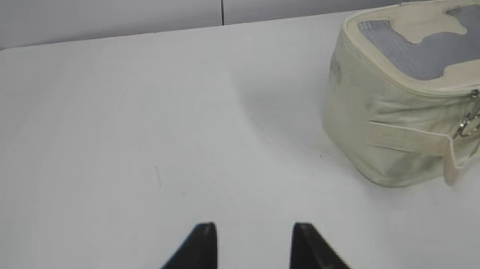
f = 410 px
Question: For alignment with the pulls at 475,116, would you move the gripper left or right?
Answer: right

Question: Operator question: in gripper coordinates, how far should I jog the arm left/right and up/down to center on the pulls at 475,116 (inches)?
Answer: right: 8.2 and down: 1.5

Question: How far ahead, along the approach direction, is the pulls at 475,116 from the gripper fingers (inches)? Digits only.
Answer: 10.5

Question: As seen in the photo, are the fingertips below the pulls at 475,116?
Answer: yes

